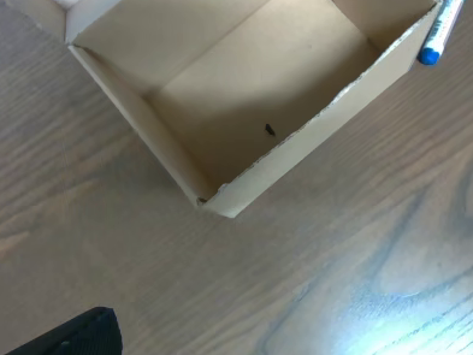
If we want the gripper farther from the blue-capped white marker at column 441, row 30, do we nudge it right or left?
left
Does moving the gripper forward 5 inches result in the fingertips passing the blue-capped white marker at column 441, row 30?
nope
